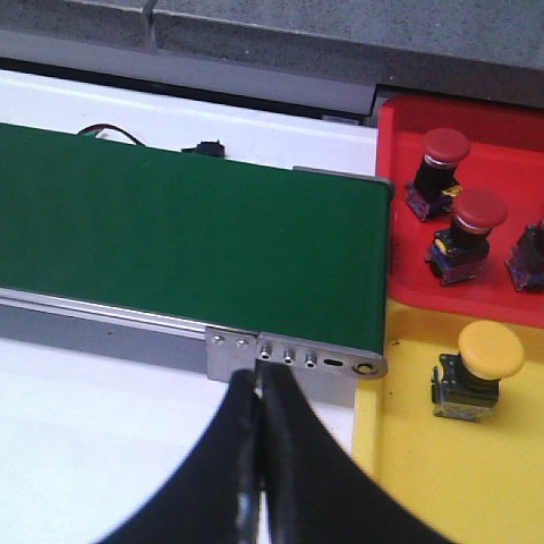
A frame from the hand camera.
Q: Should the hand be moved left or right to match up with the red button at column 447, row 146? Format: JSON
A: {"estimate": "right"}
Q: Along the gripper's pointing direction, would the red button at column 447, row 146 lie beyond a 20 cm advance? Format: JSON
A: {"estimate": true}
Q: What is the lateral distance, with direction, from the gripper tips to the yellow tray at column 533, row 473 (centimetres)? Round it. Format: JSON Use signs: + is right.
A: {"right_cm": 17}
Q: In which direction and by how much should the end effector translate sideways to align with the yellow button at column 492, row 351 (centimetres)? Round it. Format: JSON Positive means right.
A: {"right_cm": 13}
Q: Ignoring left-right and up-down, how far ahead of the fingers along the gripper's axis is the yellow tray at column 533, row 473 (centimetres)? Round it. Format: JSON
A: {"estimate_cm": 20}
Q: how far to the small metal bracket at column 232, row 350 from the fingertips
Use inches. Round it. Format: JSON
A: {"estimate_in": 10}
